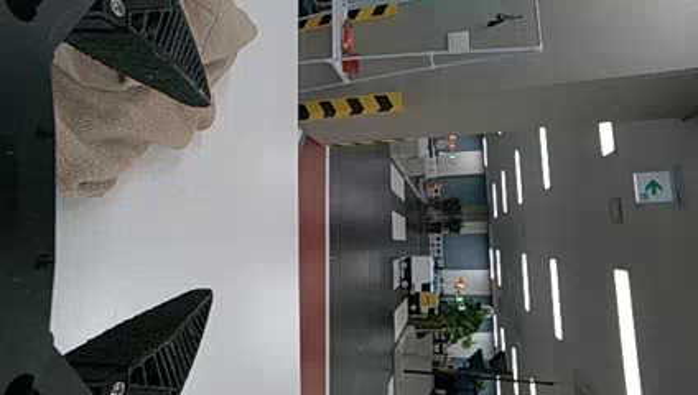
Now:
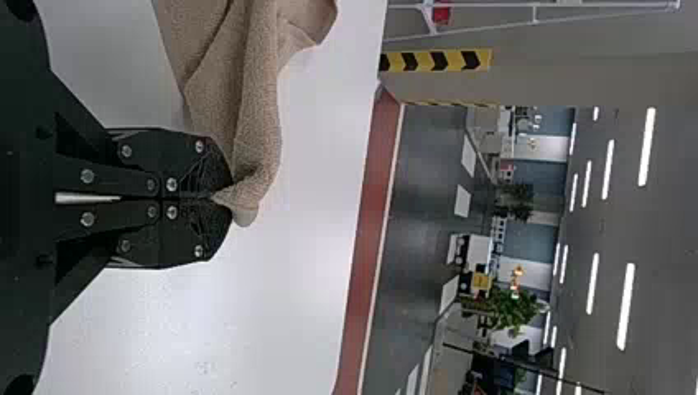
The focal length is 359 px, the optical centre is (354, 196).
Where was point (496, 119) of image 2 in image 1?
[416, 144]
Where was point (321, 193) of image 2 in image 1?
[259, 296]
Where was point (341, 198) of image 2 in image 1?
[280, 292]
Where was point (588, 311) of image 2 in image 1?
[527, 309]
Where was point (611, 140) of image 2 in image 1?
[516, 150]
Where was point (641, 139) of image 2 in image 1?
[539, 147]
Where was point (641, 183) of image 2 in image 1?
[547, 186]
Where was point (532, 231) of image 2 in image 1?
[466, 241]
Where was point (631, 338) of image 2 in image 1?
[565, 327]
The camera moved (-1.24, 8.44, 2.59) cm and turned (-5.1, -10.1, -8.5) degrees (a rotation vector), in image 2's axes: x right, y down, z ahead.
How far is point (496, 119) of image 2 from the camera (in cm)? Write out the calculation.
Same point in image 1: (416, 144)
Lens distortion: small
Without the rotation = (416, 144) rotated by (5.1, 10.1, 8.5) degrees = (496, 123)
Shift in y = 123 - 119 = 4 px, too small to triangulate
Estimated depth ≈ 671.7 cm
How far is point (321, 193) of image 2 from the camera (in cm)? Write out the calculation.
Same point in image 1: (259, 296)
Lens distortion: small
Without the rotation = (259, 296) rotated by (5.1, 10.1, 8.5) degrees = (315, 250)
Shift in y = 250 - 193 = 57 px
Pixels from centre = 250 - 196 = 54 px
Depth = (focal length * move down - pixels from centre * move ahead) / shift = (359 * 8.44 - 54 * 2.59) / 57 = (3029.96 - 139.86) / 57 = 2890.1 / 57 = 50.7 cm
